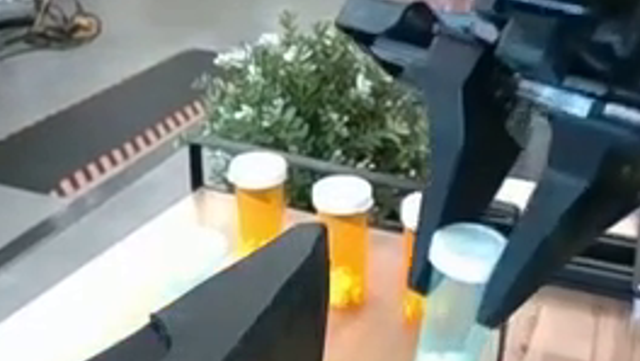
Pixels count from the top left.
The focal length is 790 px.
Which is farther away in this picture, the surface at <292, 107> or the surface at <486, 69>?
The surface at <292, 107>.
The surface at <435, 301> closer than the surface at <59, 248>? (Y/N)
Y.
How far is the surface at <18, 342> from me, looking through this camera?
Approx. 371 millimeters.
